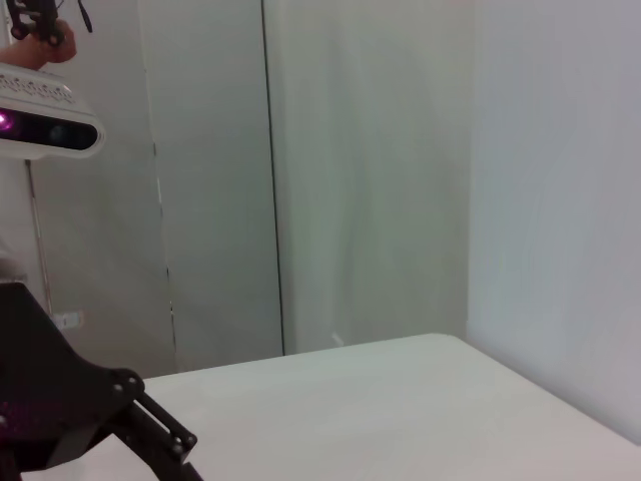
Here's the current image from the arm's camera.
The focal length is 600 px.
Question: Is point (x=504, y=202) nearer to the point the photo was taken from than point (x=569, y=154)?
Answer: no

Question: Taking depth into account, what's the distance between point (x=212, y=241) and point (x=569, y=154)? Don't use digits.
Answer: one hundred thirty-nine centimetres

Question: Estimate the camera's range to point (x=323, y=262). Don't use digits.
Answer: one hundred forty-five centimetres

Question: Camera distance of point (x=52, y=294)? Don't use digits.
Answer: one hundred eighty-one centimetres

